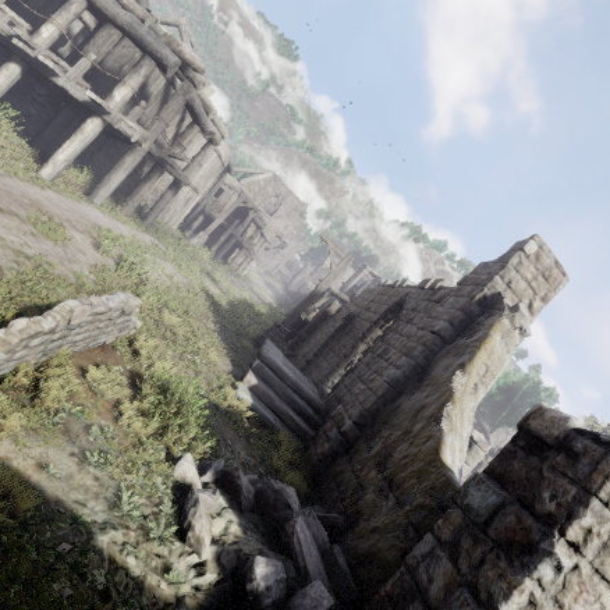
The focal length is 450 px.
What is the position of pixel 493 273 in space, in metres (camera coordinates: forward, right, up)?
(9.23, 4.07, 0.67)

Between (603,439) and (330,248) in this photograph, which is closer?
(603,439)

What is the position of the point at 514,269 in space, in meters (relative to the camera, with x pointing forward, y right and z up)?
(9.08, 4.46, 0.75)

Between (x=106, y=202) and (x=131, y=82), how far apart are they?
212 inches

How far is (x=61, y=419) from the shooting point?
5212 millimetres

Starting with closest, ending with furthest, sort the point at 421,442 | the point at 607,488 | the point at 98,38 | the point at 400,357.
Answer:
the point at 607,488, the point at 421,442, the point at 400,357, the point at 98,38

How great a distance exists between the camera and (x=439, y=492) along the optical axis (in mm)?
5748

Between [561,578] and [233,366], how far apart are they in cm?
914

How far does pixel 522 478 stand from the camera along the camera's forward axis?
4.28 metres

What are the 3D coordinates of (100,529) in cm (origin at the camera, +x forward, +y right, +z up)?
(440, -189, -212)

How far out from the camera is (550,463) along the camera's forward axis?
4.13 metres

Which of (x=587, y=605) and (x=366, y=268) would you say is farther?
(x=366, y=268)

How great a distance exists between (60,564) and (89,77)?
48.3 feet

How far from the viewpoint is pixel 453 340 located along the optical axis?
9.06 metres

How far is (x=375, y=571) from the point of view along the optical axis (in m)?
5.52

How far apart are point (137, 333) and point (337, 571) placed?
550 cm

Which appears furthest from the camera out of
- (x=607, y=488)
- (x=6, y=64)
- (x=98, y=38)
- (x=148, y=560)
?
(x=98, y=38)

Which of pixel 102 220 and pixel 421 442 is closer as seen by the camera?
pixel 421 442

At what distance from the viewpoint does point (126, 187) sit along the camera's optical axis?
2054cm

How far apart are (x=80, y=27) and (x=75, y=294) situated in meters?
19.8

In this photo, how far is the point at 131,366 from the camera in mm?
7422

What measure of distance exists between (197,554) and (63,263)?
555 cm

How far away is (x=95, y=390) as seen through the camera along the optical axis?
6.00m
